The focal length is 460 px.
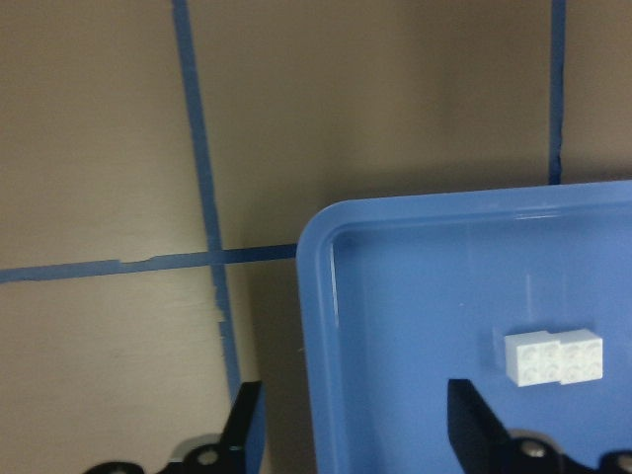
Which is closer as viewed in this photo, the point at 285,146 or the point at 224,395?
the point at 285,146

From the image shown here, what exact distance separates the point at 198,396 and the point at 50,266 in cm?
13.8

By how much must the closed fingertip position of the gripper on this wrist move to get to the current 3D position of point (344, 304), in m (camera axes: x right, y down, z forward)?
(0.006, -0.010, 0.168)

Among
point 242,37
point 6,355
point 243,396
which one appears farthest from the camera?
point 6,355

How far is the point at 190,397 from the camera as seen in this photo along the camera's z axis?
1.106 ft

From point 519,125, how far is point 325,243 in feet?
0.52

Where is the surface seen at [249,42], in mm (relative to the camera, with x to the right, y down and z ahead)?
(-44, -125, 293)

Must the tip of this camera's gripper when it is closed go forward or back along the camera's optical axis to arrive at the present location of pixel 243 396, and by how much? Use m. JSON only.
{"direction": "back", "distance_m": 0.019}

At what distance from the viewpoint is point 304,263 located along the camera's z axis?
0.954 feet

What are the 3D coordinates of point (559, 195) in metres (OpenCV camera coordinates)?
(0.153, -0.028, 0.292)

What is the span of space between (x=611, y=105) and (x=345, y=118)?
186 millimetres

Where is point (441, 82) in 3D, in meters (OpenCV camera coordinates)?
(0.082, -0.104, 0.306)

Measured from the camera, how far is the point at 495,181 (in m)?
0.32

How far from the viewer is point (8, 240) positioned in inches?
12.04

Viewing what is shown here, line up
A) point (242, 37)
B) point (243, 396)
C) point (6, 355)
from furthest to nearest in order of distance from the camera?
point (6, 355) → point (242, 37) → point (243, 396)

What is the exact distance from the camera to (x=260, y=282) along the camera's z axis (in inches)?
12.75

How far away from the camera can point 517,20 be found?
30.1 cm

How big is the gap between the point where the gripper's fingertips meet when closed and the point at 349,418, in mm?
203

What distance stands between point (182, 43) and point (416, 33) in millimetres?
150

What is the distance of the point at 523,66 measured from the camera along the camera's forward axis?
0.31 meters

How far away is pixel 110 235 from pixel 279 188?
0.392 feet

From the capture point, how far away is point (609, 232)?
33.3cm

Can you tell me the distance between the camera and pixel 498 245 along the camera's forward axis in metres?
0.33

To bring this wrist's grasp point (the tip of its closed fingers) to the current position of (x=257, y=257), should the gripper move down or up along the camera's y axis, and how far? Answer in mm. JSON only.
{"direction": "up", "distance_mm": 45}

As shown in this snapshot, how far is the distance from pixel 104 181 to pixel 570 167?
320mm

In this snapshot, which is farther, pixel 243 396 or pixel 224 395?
pixel 224 395

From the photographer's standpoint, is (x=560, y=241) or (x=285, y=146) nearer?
(x=285, y=146)
